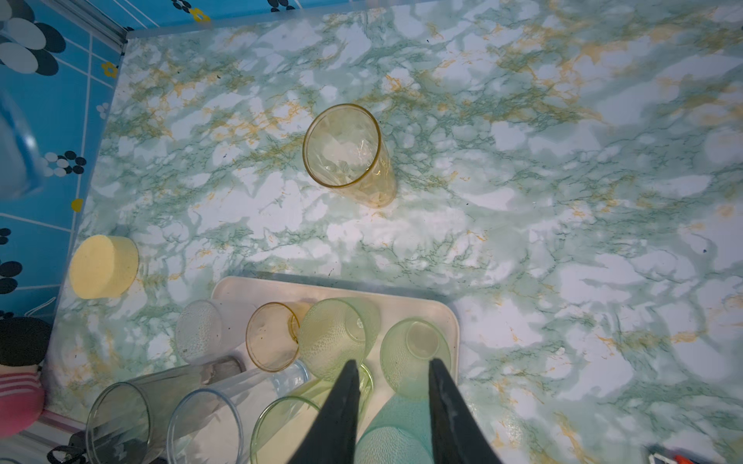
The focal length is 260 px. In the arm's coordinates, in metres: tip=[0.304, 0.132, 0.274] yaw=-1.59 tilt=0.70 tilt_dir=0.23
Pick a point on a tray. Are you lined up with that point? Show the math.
Tray: pixel (238, 289)
Spot straight below the gripper: (428, 308)
Error right in the picture: about -0.299 m
Error up in the picture: about 0.023 m
Picture right, in the arm's axes = (cos(yaw), sin(yaw)) = (cos(-1.59), sin(-1.59)) = (-0.019, -1.000)
Picture up, in the arm's axes = (-sin(yaw), cos(yaw)) = (1.000, -0.019)
Move = error right * picture right + error up * picture up = -0.299 * (-0.019, -1.000) + 0.023 * (1.000, -0.019) = (0.029, 0.299) m
Target = tip + move = (0.304, 0.132) + (0.029, 0.299) = (0.333, 0.431) m
Distance to move = sqrt(0.029^2 + 0.299^2) = 0.300 m
Lined up (within 0.02 m)? 0.300 >= 0.02, so no
